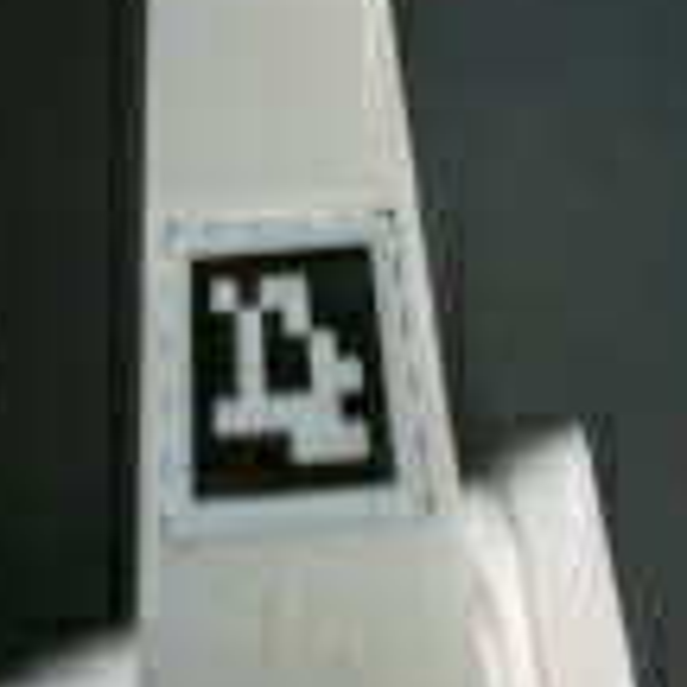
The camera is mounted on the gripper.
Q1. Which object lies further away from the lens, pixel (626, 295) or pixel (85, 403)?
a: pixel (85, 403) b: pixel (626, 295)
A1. b: pixel (626, 295)

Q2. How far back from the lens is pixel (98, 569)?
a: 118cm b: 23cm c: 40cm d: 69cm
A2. b: 23cm

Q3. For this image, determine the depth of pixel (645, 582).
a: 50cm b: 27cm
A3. b: 27cm

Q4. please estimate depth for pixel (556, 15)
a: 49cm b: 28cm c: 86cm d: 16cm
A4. b: 28cm

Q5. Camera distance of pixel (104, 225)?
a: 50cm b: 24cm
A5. b: 24cm

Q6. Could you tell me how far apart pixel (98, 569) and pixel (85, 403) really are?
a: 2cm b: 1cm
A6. a: 2cm

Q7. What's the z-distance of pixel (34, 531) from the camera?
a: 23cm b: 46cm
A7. a: 23cm

